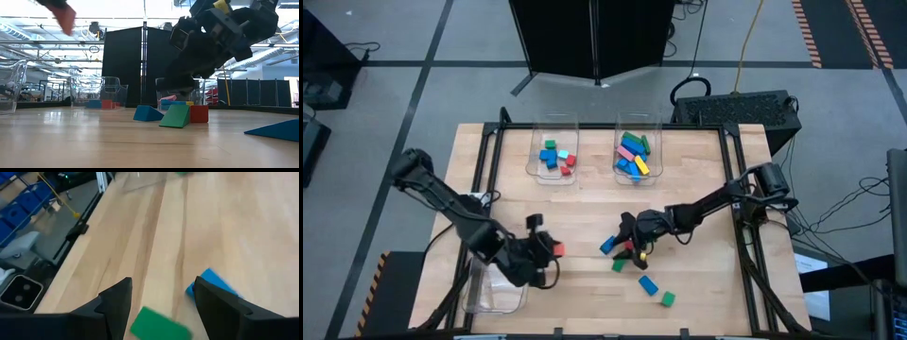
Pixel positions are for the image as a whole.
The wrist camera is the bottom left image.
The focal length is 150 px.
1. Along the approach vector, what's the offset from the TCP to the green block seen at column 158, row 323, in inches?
0.5
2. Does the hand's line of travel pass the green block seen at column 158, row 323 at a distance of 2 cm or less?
no
